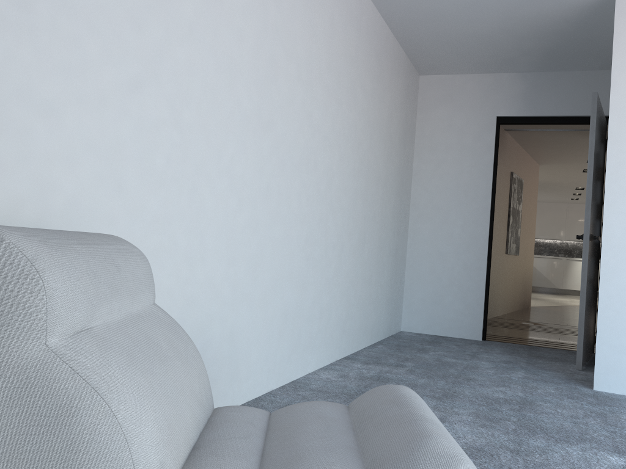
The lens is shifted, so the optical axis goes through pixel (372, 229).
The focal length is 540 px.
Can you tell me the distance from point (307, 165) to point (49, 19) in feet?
5.34

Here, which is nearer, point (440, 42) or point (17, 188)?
point (17, 188)

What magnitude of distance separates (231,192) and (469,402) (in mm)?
1592

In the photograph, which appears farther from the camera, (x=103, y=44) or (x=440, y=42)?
(x=440, y=42)

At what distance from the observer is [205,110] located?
80.5 inches

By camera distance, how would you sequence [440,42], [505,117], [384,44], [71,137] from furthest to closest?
[505,117], [440,42], [384,44], [71,137]

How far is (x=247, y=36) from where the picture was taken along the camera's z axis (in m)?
2.30

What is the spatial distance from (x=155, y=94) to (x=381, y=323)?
3.11 meters

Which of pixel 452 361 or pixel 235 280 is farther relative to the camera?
pixel 452 361

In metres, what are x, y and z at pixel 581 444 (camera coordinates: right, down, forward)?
(0.87, 0.90, 2.23)

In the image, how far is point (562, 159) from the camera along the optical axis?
28.9 ft

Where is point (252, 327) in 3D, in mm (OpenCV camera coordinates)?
(-552, 455, 2483)

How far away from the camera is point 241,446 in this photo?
41.2 inches

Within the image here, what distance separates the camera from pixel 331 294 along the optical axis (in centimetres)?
340

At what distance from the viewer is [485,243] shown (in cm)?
498

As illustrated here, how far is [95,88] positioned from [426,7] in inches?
111

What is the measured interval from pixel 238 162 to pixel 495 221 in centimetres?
515

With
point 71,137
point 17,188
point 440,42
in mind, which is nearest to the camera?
point 17,188

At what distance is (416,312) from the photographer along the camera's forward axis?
5.14m

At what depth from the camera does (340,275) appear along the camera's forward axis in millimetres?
3532

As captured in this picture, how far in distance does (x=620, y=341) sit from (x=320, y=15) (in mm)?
2584

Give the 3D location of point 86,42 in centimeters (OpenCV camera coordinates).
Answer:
(-80, -53, 151)

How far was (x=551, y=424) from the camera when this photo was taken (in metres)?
2.49
